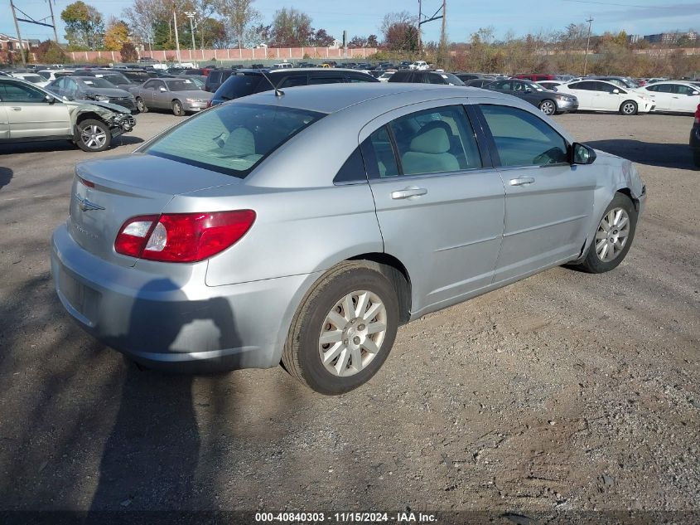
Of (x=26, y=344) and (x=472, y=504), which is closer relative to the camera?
(x=472, y=504)

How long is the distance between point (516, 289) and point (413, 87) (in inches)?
79.9

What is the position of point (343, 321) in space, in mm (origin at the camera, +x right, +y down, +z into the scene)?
(-36, 324, 3217)

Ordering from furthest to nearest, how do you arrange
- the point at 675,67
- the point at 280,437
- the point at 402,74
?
the point at 675,67
the point at 402,74
the point at 280,437

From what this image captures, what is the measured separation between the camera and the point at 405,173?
3467 millimetres

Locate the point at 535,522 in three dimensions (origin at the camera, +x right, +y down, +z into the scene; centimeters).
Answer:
(78, 110, 246)

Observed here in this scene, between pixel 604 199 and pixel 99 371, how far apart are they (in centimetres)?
403

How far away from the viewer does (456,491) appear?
2641 millimetres

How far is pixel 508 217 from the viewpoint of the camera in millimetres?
3965

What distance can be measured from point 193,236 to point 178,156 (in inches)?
39.9

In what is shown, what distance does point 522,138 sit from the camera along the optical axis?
438cm

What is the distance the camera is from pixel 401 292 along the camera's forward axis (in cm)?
356

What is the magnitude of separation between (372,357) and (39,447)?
179cm

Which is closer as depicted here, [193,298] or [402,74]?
[193,298]

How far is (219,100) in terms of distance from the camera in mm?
9945

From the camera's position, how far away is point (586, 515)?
2500mm

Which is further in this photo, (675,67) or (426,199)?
(675,67)

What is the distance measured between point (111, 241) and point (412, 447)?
1.82 meters

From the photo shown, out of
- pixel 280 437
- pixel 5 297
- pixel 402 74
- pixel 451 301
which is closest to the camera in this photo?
pixel 280 437

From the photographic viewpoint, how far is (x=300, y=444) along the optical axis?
2.96 metres

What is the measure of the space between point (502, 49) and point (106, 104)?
172ft

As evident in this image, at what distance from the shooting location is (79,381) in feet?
11.4

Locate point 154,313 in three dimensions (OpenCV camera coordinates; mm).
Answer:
(-908, 235, 2715)
